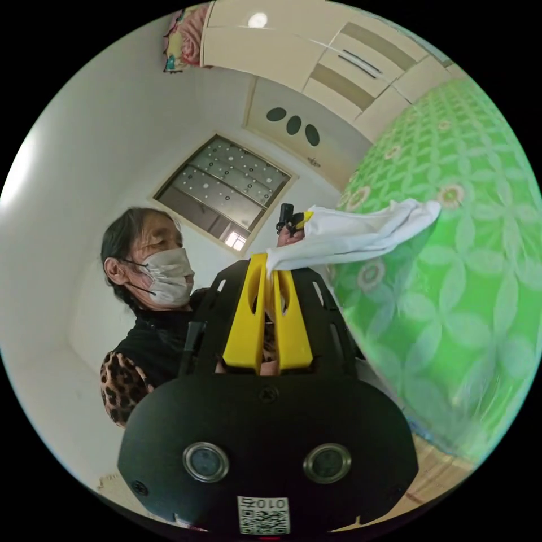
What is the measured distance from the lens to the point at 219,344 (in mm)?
65

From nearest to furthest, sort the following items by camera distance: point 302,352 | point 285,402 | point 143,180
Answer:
point 285,402
point 302,352
point 143,180

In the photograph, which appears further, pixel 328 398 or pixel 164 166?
pixel 164 166

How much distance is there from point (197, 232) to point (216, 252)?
1.169ft

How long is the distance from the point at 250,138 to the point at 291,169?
0.870 metres

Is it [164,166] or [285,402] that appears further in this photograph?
[164,166]

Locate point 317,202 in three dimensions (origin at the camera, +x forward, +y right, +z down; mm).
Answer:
(2237, 731, -1138)

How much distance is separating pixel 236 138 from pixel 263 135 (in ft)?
1.431

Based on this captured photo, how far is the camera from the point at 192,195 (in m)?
1.894

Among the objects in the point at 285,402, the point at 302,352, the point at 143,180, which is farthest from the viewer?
the point at 143,180

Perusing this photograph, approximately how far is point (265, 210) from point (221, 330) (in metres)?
2.292

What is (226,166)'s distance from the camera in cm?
198.8

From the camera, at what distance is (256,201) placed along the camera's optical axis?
2.124 metres

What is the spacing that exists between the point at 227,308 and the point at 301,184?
2.611 m

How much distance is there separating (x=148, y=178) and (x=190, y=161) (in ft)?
2.261

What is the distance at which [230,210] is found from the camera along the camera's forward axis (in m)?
2.046

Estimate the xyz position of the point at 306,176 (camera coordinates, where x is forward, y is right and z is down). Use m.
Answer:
(2.201, 0.592, -1.588)

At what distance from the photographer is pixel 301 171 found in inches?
85.87

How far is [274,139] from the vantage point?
6.344 feet

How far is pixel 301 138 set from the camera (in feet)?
5.608

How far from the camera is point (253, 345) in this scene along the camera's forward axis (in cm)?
6.5

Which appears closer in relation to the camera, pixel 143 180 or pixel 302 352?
pixel 302 352

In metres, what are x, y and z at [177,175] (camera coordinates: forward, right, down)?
(1.815, -1.353, -1.465)
